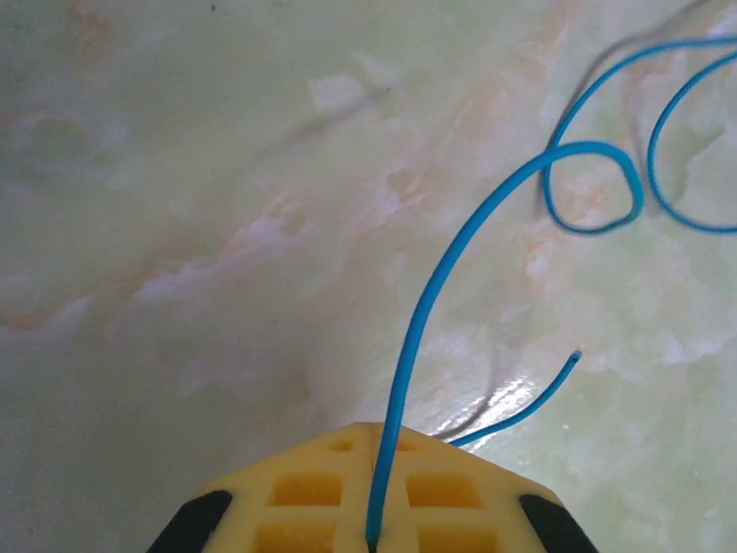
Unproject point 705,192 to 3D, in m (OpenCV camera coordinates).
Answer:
(0.101, -0.025, 0.135)

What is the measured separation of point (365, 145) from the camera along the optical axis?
4.37 inches

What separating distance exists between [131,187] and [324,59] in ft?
0.177

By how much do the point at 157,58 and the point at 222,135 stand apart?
0.022 metres

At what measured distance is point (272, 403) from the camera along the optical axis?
10.3 centimetres

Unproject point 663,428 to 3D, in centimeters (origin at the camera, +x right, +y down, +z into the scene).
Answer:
(8.4, 4.3, 12.8)

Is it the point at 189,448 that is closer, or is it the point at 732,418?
the point at 189,448

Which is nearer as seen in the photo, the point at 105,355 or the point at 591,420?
the point at 105,355

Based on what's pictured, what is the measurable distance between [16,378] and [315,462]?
0.217 feet

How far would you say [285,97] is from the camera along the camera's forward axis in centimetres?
10.7

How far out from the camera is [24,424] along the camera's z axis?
9.2cm

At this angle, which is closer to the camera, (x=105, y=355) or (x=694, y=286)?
(x=105, y=355)

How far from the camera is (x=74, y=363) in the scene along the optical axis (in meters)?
0.094

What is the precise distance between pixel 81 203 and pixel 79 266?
0.014 metres

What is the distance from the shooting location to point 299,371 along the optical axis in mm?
105

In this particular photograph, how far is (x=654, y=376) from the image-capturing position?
5.05 inches

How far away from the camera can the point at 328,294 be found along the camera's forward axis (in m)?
0.107
